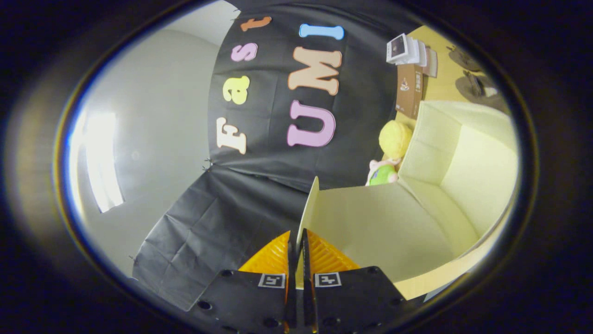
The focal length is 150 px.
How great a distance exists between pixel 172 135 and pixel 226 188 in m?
0.844

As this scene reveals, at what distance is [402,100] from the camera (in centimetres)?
48.1

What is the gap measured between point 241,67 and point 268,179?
3.162 feet

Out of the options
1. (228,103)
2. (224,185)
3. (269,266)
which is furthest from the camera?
(224,185)

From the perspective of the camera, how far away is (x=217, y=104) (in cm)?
87.4

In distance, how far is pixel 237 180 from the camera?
110.4 cm

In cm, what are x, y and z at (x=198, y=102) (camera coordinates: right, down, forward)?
(-79.7, -63.9, 87.2)

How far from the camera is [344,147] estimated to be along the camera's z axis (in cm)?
90.4

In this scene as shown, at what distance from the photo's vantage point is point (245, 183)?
108.6 cm

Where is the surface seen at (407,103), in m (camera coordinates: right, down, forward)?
(0.441, -0.327, 0.437)

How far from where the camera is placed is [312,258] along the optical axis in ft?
0.315

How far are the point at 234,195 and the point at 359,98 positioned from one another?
1087 mm

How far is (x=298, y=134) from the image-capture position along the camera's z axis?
3.007 feet

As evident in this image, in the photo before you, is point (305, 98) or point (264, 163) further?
point (264, 163)

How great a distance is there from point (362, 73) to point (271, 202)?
1.100 meters

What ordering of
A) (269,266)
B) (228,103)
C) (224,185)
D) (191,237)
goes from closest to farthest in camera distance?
(269,266), (191,237), (228,103), (224,185)

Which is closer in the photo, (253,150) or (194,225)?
(194,225)

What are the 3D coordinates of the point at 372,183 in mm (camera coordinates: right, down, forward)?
(330, 52, 632)

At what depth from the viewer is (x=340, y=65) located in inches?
24.70

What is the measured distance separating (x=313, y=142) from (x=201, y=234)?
3.155 ft

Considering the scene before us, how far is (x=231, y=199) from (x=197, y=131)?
70.9 cm

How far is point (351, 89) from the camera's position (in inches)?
27.73
